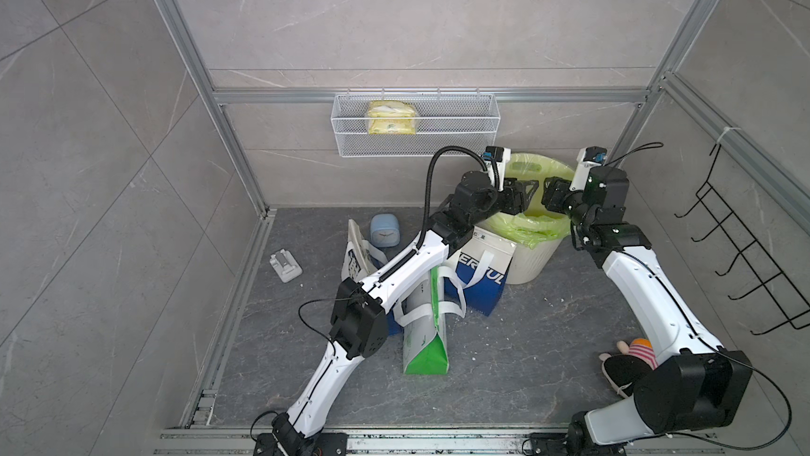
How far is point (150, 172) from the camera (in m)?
0.741
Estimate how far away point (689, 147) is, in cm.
85.2
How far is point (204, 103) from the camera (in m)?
0.925
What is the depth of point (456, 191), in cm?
65.2
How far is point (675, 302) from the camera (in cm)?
47.6
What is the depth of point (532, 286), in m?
1.025
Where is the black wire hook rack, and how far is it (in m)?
(761, 263), 0.677 m
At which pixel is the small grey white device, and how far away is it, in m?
(283, 263), 1.058 m
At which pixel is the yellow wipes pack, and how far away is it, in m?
(386, 118), 0.886 m
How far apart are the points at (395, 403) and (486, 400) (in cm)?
21.9
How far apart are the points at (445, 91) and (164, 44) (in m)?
0.674
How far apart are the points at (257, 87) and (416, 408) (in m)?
0.927
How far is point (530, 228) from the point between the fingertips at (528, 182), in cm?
10.7
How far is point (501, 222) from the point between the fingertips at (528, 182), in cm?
11.1
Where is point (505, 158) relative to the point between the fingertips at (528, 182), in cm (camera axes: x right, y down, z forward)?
-7.5, -3.7, -7.8
